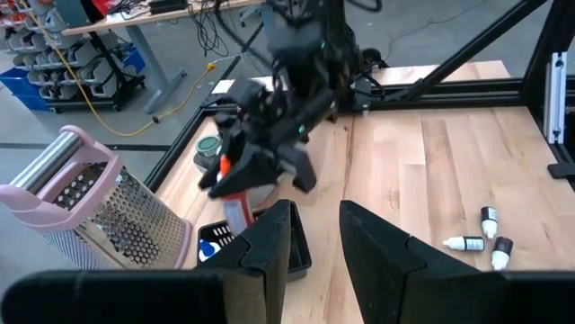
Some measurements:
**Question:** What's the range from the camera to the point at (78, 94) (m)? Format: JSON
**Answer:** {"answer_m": 2.724}

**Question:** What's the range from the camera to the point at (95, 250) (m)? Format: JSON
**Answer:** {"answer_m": 0.360}

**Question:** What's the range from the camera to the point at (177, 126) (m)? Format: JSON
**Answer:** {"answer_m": 2.375}

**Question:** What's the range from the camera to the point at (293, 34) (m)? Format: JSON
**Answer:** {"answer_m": 0.331}

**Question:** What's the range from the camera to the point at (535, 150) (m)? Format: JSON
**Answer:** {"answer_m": 0.492}

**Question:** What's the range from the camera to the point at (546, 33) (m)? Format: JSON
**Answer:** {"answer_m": 0.486}

